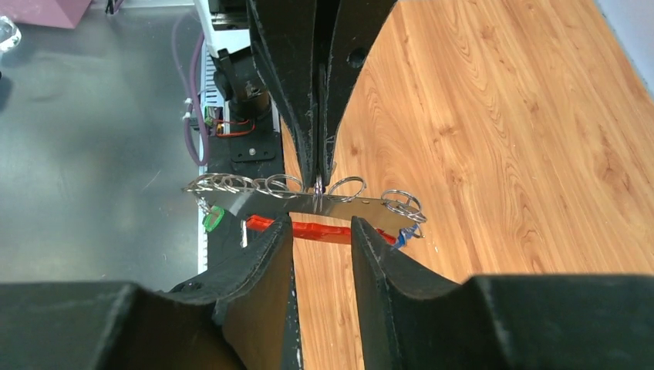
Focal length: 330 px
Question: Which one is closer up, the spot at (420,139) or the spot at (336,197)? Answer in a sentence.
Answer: Comparing the spot at (420,139) with the spot at (336,197), the nearer to the camera is the spot at (336,197).

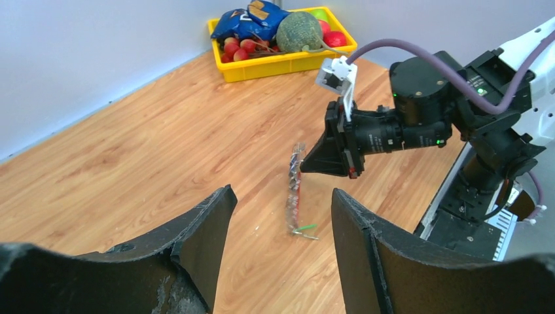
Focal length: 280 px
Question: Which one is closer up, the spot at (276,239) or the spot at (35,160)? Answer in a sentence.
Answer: Comparing the spot at (276,239) with the spot at (35,160), the nearer to the camera is the spot at (276,239).

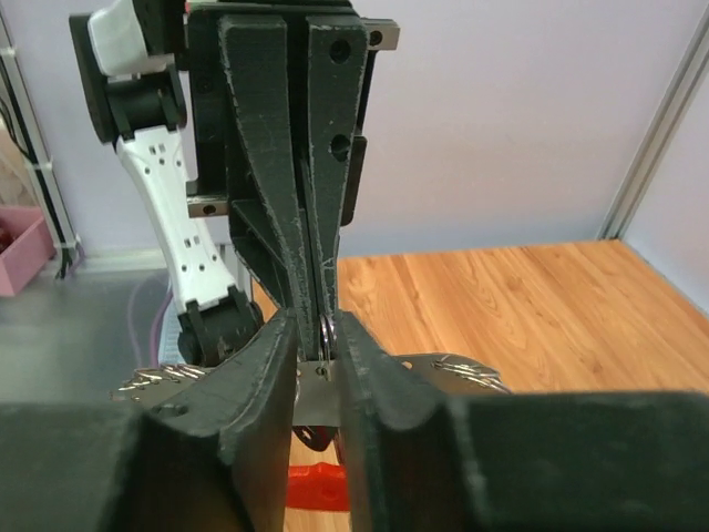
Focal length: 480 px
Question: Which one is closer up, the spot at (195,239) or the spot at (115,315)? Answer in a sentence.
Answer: Comparing the spot at (195,239) with the spot at (115,315), the nearer to the camera is the spot at (195,239).

